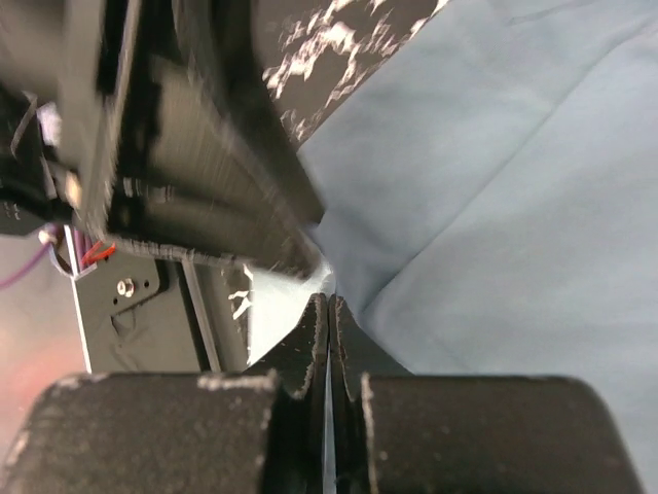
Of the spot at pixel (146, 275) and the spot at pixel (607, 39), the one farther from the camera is the spot at pixel (146, 275).
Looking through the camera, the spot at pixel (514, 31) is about 23.1 cm away.
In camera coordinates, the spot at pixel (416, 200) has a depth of 24.7 cm.
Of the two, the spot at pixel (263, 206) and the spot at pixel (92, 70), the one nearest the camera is the spot at pixel (92, 70).
